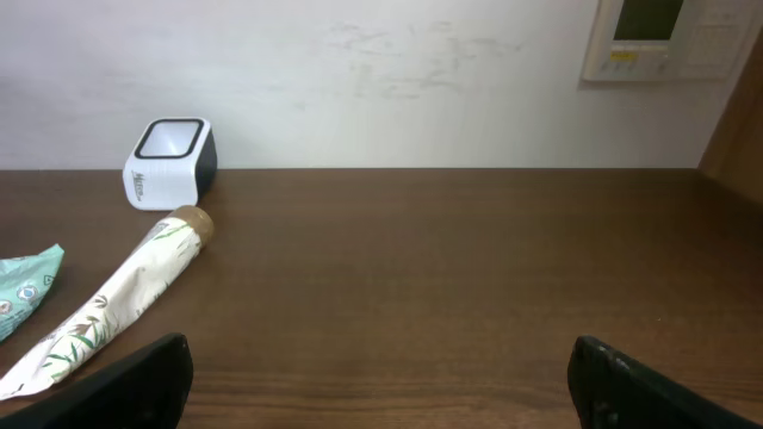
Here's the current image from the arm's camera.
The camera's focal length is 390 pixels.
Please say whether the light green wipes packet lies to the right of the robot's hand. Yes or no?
No
